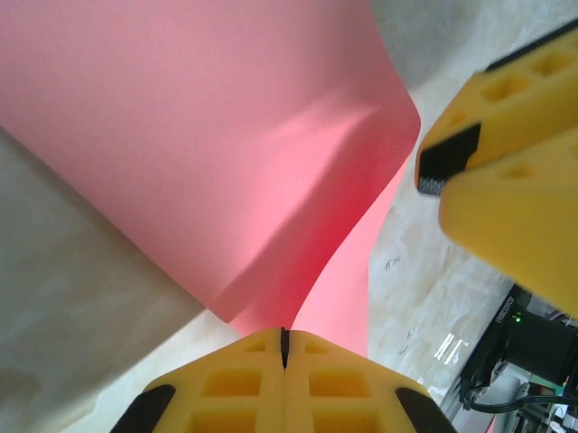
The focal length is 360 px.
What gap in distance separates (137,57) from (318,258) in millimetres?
87

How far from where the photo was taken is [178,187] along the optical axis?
86 mm

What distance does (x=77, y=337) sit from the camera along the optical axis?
0.08m

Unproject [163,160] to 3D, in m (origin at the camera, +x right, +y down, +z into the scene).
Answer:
(-0.028, -0.014, 0.082)

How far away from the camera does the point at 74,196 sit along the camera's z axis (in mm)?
71

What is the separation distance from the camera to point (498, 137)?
8.9cm

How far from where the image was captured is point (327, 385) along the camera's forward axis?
0.07m

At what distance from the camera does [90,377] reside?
84 millimetres

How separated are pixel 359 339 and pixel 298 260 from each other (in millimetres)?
73

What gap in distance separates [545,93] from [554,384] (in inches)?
15.78

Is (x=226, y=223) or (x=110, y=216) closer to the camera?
(x=110, y=216)

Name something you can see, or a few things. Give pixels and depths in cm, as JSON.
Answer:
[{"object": "sheet", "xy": [208, 153], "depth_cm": 9.0}]

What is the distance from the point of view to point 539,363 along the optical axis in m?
0.37

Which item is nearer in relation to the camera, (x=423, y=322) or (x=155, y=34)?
(x=155, y=34)

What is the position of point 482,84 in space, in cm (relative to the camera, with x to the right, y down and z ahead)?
(5.6, -3.8, 9.8)

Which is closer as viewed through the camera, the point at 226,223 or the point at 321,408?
the point at 321,408

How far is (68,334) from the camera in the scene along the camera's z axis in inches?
3.04

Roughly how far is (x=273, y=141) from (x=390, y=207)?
0.08m
